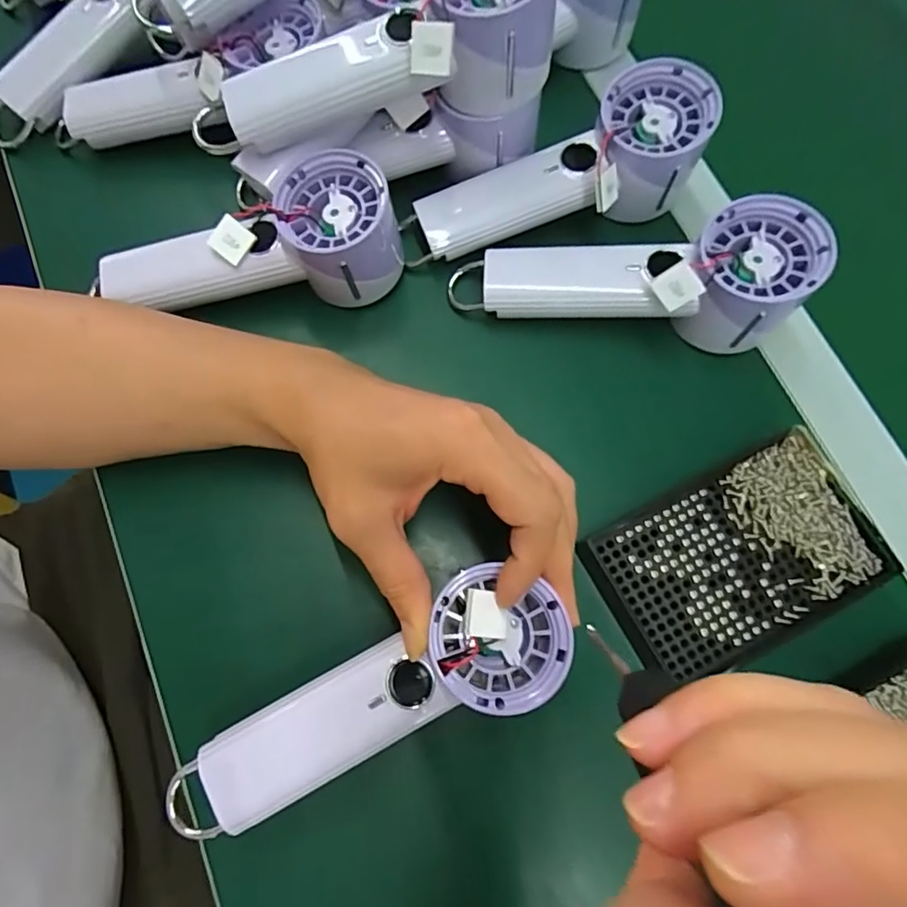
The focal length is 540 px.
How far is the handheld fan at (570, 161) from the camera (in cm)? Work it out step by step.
Endpoints: (409, 268), (705, 72)
Actual size ≈ 21.9 cm
Apparent size = √((705 − 409)² + (268 − 72)²) = 355 px
Distance = focal length × actual size / apparent size = 540 × 21.9 / 355 = 33.3 cm
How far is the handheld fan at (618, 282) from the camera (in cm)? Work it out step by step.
Endpoints: (454, 309), (834, 231)
Actual size ≈ 22.8 cm
Apparent size = √((834 − 454)² + (309 − 231)²) = 388 px
Distance = focal length × actual size / apparent size = 540 × 22.8 / 388 = 31.7 cm
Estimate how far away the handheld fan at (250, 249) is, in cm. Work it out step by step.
Endpoints: (99, 265), (405, 261)
Actual size ≈ 17.5 cm
Apparent size = √((405 − 99)² + (265 − 261)²) = 306 px
Distance = focal length × actual size / apparent size = 540 × 17.5 / 306 = 30.9 cm
